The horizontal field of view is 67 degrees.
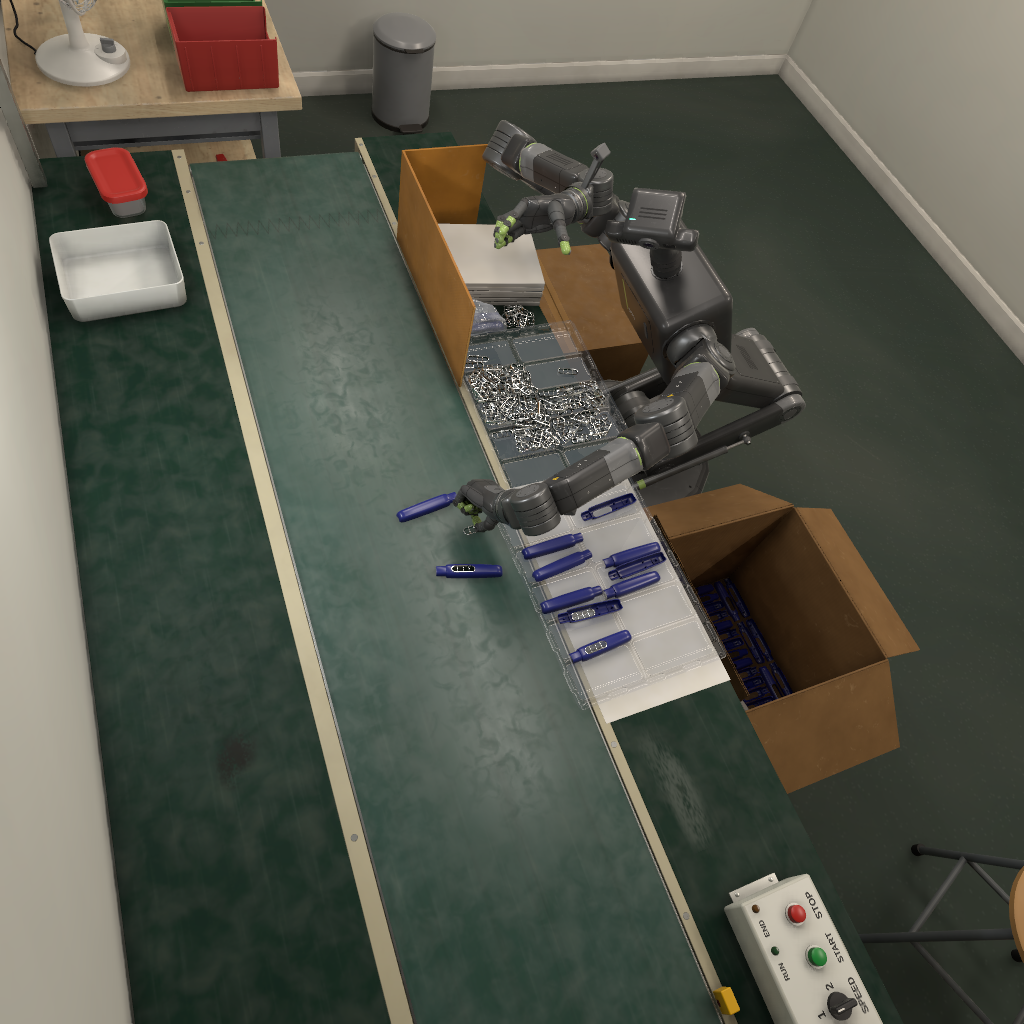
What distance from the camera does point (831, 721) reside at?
1.681 m

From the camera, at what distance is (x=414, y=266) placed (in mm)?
1794

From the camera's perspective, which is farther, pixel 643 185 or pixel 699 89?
pixel 699 89

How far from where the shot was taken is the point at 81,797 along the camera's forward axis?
3.441 feet

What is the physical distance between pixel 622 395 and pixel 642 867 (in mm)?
1392

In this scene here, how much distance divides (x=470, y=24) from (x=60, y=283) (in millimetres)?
2530

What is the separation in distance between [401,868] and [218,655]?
45.8 centimetres

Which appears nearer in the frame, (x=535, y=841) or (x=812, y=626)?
(x=535, y=841)

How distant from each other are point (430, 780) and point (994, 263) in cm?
332.1

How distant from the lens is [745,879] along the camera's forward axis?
1257 mm

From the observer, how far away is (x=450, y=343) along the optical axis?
1666 millimetres

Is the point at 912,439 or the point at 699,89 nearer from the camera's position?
the point at 912,439

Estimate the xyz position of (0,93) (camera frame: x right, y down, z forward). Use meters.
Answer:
(-1.044, -0.854, 1.579)

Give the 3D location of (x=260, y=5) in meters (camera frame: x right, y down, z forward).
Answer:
(-0.640, -1.290, 1.970)

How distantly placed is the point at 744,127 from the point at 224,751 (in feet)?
12.454

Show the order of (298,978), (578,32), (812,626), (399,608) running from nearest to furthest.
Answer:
(298,978) → (399,608) → (812,626) → (578,32)

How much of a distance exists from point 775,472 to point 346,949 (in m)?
2.111

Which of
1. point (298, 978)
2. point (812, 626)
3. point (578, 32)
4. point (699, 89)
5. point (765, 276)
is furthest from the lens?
point (699, 89)

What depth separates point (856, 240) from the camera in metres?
3.487

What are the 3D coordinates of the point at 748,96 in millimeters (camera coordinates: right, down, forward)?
(1212, -2130, 3965)

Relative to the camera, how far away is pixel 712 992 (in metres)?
1.165

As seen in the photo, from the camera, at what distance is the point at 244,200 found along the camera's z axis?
1.866m

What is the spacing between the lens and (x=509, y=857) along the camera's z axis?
1.215 meters
